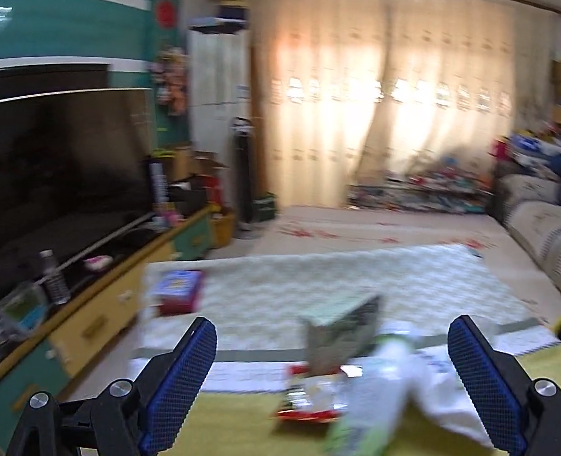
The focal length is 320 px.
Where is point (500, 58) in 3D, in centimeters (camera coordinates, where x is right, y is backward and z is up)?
(194.1, -211.5, 160.3)

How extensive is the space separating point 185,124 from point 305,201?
1.346 m

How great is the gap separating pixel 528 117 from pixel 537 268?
1.744 m

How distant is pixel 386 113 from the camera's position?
2660 mm

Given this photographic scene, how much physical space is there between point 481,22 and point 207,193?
2840mm

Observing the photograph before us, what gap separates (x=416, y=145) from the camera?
2.689 metres

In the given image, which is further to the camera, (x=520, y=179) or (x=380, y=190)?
(x=380, y=190)

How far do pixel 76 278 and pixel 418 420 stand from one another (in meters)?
1.502

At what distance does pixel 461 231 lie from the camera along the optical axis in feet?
6.571

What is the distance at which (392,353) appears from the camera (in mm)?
268

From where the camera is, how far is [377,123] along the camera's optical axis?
271.8 cm

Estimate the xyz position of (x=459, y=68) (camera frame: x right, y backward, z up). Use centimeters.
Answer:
(155.4, -229.7, 147.2)

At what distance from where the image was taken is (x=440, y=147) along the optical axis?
2.627 m

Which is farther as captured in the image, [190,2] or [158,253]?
[190,2]

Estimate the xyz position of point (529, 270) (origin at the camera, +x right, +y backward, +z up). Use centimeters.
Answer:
(139.9, -140.4, -23.9)

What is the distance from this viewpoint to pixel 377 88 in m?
2.605

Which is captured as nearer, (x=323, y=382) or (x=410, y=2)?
(x=323, y=382)

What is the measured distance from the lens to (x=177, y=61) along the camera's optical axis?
7.195 feet

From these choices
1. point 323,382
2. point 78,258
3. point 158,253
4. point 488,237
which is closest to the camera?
point 323,382

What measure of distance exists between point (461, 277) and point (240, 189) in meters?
2.213

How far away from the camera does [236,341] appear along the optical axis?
0.410 m

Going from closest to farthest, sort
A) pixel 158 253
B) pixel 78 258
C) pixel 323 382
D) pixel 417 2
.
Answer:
1. pixel 323 382
2. pixel 78 258
3. pixel 158 253
4. pixel 417 2

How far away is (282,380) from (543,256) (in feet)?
5.795
